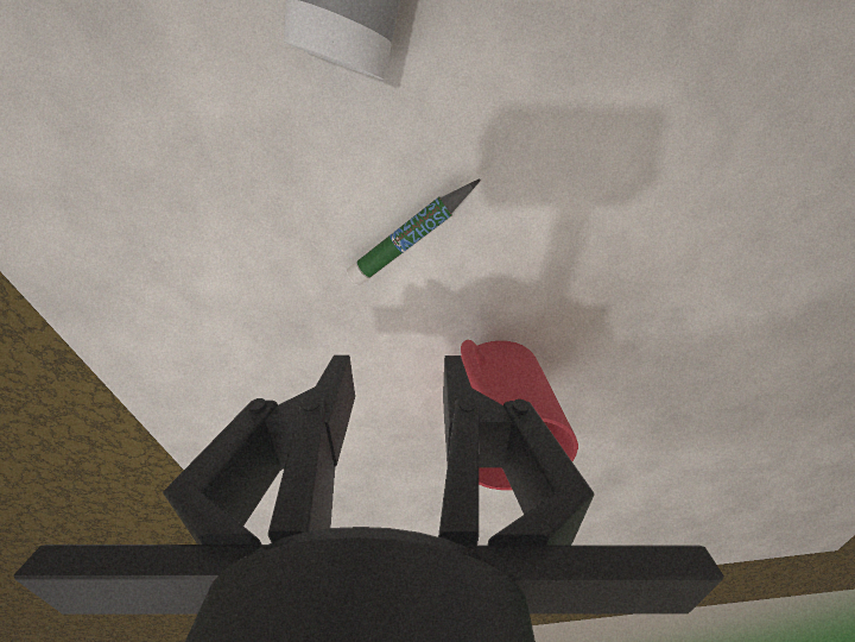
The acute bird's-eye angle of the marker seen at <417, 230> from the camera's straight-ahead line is 57°.
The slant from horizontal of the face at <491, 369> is 90°.
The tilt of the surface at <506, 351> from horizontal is 90°.
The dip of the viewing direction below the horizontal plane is 57°.
